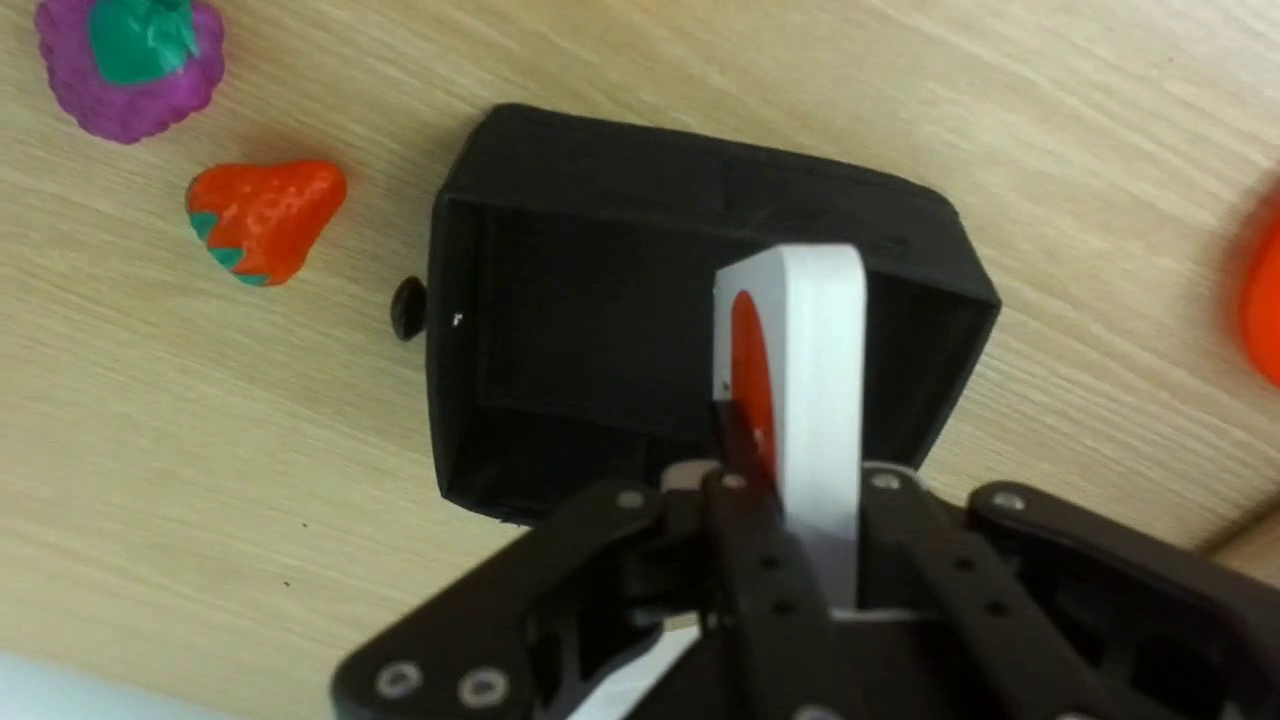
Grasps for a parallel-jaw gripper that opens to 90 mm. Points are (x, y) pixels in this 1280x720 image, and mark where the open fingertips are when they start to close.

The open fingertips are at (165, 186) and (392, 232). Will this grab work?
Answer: Yes

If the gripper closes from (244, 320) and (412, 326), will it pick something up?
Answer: No

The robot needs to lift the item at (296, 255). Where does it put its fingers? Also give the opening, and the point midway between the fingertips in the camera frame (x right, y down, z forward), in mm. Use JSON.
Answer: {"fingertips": [[191, 134], [345, 263]], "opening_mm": 65, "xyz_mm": [-134, -59, 268]}

